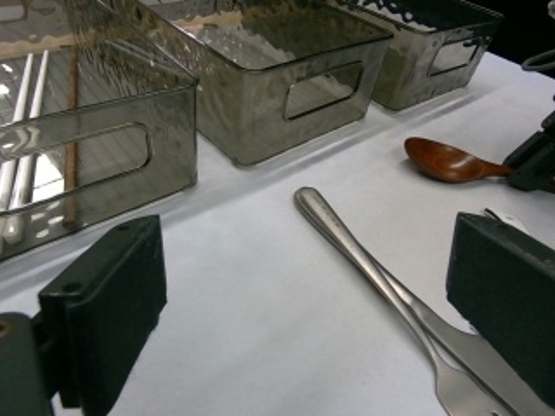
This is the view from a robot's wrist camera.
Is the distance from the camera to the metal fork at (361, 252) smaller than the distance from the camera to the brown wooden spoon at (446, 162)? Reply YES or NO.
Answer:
YES.
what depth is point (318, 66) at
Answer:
Approx. 26.2cm.
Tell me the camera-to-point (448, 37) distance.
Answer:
Approx. 33.8cm.
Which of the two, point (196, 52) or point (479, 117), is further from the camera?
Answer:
Point (479, 117).
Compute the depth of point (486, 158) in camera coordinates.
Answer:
Approx. 33.0cm.
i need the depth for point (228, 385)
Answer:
Approx. 16.8cm.
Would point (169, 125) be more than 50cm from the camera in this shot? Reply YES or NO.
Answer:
NO.
